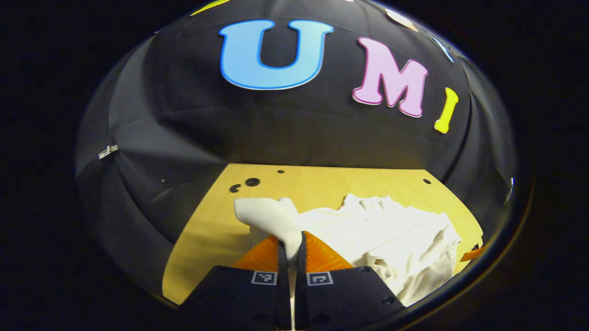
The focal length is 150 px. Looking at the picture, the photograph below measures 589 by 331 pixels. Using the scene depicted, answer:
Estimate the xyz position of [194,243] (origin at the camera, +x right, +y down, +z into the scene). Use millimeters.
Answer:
(-231, 197, 242)

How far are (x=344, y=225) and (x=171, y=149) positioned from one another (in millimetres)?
643

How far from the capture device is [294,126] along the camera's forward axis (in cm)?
46.4

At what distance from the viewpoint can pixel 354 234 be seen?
0.299 m

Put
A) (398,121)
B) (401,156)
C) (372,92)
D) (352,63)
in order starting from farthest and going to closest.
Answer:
(401,156), (398,121), (372,92), (352,63)

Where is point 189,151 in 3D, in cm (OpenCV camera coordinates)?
(-40.1, -8.0, 45.9)

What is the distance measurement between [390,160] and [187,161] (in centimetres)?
87.2

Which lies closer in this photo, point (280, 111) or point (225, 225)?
point (225, 225)

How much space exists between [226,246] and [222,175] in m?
0.330

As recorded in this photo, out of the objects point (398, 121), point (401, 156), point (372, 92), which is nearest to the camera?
point (372, 92)

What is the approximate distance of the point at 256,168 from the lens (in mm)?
577

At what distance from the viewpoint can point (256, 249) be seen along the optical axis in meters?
0.100

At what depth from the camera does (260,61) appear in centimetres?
28.3

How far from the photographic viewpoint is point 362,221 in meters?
0.338

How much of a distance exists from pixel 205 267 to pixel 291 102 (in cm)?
52.9

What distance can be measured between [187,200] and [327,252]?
1.896 ft

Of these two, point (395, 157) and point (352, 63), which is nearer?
point (352, 63)

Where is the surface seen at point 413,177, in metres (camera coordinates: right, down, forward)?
(0.629, 0.047, 0.581)

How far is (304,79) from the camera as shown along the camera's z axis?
0.336 meters

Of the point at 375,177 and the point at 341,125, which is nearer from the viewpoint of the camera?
the point at 341,125

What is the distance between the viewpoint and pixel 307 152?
0.548 meters

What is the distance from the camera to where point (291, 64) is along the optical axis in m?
0.299

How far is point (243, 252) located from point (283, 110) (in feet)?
1.455
